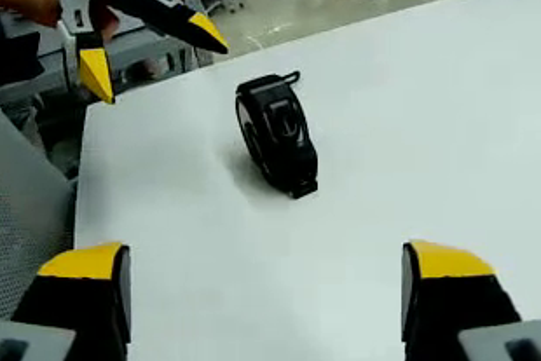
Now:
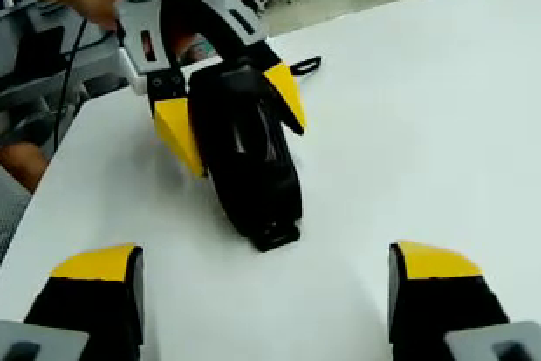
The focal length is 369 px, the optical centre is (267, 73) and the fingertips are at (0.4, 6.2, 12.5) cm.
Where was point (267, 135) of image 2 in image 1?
[298, 128]
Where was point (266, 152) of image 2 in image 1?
[297, 141]
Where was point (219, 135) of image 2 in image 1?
[263, 134]
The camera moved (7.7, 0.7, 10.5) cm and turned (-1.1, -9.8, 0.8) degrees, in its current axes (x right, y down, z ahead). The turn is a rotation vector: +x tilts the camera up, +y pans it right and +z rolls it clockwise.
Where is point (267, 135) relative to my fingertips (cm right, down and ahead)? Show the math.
Match in image 1: (298, 128)
Lens distortion: small
Corrected for the turn = (298, 128) rotated by (1.1, 9.8, -0.8) degrees = (364, 121)
Shift in x = 364 - 267 = 97 px
Pixels from centre = 364 - 267 = 97 px
Depth = (focal length * move right - pixels from centre * move ahead) / shift = (369 * 7.7 - 97 * 10.5) / 97 = (2841.3 - 1018.5) / 97 = 1822.8 / 97 = 18.8 cm
Right of the camera = (x - centre x) * depth / focal length = (267 - 267) * 18.8 / 369 = 0.0 cm
Down from the camera = (y - centre y) * depth / focal length = (135 - 73) * 18.8 / 369 = 3.2 cm
Offset = (right, down, depth) - fingertips = (0.0, 3.2, 18.8) - (0.4, 6.2, 12.5) = (-0.4, -3.0, 6.3) cm
Would closing now pinch that exact spot? no
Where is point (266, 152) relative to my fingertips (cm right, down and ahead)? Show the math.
Match in image 1: (297, 141)
Lens distortion: small
Corrected for the turn = (297, 141) rotated by (1.1, 9.8, -0.8) degrees = (363, 135)
Shift in x = 363 - 266 = 97 px
Pixels from centre = 363 - 267 = 96 px
Depth = (focal length * move right - pixels from centre * move ahead) / shift = (369 * 7.7 - 96 * 10.5) / 97 = (2841.3 - 1008) / 97 = 1833.3 / 97 = 18.9 cm
Right of the camera = (x - centre x) * depth / focal length = (266 - 267) * 18.9 / 369 = -0.1 cm
Down from the camera = (y - centre y) * depth / focal length = (152 - 73) * 18.9 / 369 = 4.0 cm
Offset = (right, down, depth) - fingertips = (-0.1, 4.0, 18.9) - (0.4, 6.2, 12.5) = (-0.5, -2.2, 6.4) cm
Would closing now pinch that exact spot? no
